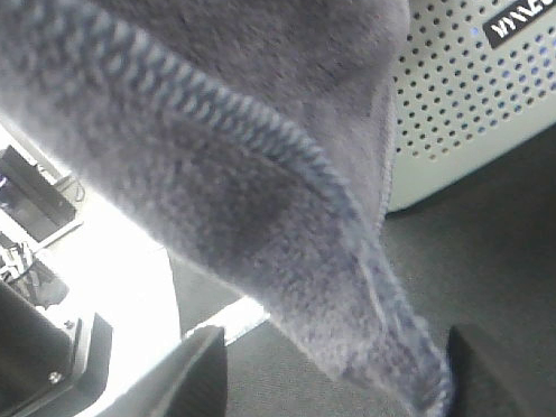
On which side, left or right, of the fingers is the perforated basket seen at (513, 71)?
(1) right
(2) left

1

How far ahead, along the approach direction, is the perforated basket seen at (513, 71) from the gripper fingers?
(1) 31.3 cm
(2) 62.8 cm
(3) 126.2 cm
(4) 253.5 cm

1

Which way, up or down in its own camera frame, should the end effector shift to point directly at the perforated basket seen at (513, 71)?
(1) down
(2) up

2

